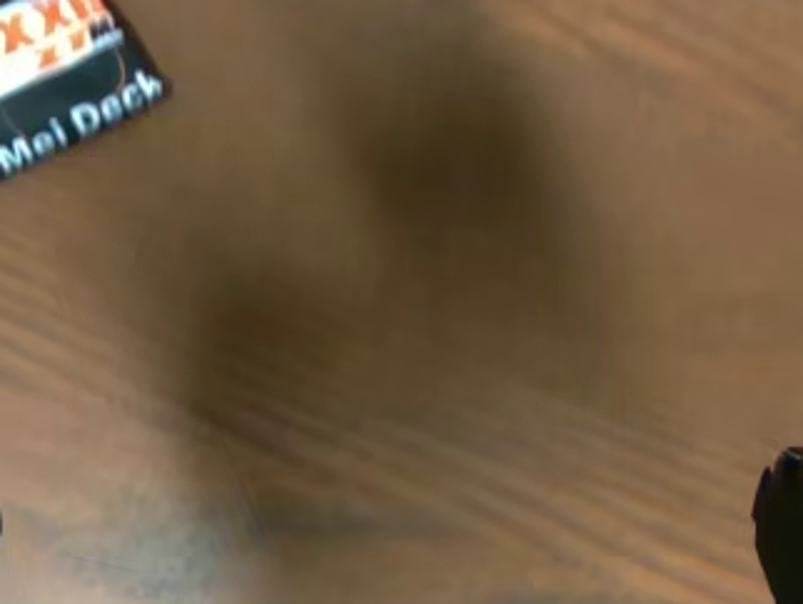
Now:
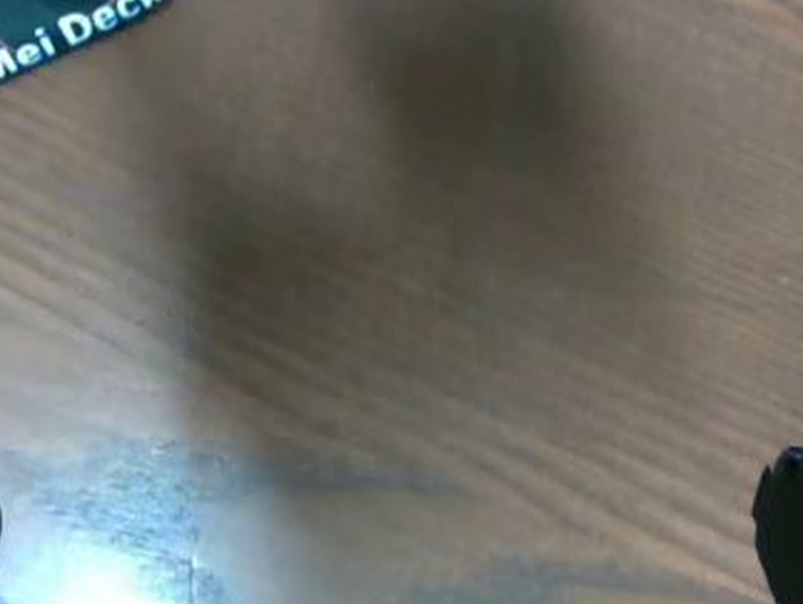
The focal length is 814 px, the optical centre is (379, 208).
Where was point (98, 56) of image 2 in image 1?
[105, 142]
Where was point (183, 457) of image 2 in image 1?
[192, 510]
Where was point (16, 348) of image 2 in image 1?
[33, 413]
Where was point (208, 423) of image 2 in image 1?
[214, 476]
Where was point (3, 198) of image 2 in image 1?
[20, 275]
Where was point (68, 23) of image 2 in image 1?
[78, 113]
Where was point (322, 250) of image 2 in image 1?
[315, 310]
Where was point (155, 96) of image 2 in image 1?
[158, 176]
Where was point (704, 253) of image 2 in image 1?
[667, 297]
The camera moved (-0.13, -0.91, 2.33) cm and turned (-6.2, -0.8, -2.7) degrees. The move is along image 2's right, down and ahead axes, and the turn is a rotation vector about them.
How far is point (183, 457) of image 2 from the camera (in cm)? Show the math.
In image 1: (192, 510)
Lens distortion: small
With the camera's turn undone = (192, 510) rotated by (6.2, 0.8, 2.7) degrees = (198, 404)
Shift in y = 404 − 457 = -53 px
Pixels from centre = 404 − 208 = 196 px
Depth = (focal length × move down − pixels from centre × move ahead) ÷ shift = (814 × (-0.91) − 196 × 2.33) ÷ (-53) = (-740.74 − 456.68) ÷ (-53) = -1197.42 ÷ (-53) = 22.6 cm
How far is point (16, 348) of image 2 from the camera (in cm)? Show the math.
In image 1: (33, 413)
Lens distortion: small
With the camera's turn undone = (33, 413) rotated by (6.2, 0.8, 2.7) degrees = (46, 305)
Shift in y = 305 − 348 = -43 px
Pixels from centre = 305 − 208 = 97 px
Depth = (focal length × move down − pixels from centre × move ahead) ÷ shift = (814 × (-0.91) − 97 × 2.33) ÷ (-43) = (-740.74 − 226.01) ÷ (-43) = -966.75 ÷ (-43) = 22.5 cm
